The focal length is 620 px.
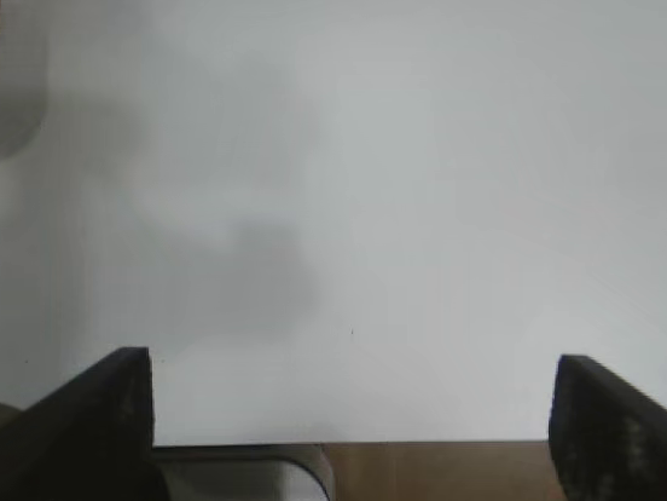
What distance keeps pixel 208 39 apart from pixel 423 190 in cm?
13.6

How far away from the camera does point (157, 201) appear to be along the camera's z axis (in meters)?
0.32

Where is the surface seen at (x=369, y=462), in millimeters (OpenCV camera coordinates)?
(18, 104, 309)

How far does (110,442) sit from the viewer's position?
0.10 metres

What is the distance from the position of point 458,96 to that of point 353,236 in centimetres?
9.0

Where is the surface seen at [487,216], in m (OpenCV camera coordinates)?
(0.078, -0.018, 0.312)

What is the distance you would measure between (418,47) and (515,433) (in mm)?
200

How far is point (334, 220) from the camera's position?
0.32 meters

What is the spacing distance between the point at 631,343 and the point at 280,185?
0.19 metres

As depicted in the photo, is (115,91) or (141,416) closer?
(141,416)

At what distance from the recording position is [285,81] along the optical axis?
0.32 meters

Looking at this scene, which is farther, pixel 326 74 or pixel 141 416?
pixel 326 74

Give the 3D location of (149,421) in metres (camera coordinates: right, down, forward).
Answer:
(-0.035, 0.033, 0.121)

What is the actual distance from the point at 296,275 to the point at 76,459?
8.80 inches

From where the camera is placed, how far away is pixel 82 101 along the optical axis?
324 mm

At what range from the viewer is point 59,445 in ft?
0.29

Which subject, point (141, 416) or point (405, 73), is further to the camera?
point (405, 73)

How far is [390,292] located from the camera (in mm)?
312

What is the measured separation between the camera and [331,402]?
0.31 meters

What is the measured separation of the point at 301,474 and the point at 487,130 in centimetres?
19.4

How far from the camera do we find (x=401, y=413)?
30.8 centimetres
